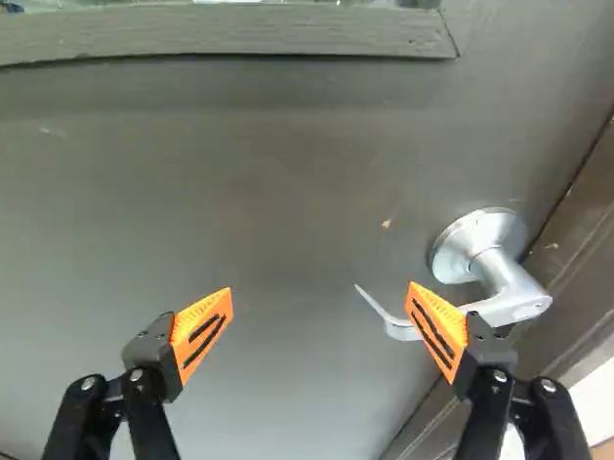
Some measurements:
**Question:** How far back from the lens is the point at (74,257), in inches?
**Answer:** 7.5 inches.

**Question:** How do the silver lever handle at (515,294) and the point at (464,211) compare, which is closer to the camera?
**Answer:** The silver lever handle at (515,294).

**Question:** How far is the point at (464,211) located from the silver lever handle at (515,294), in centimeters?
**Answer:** 7.3 centimeters.

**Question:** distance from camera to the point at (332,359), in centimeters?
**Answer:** 30.4 centimeters.

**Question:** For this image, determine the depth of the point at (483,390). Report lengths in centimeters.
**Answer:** 9.2 centimeters.

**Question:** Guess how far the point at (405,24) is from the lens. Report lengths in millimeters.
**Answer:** 118 millimeters.

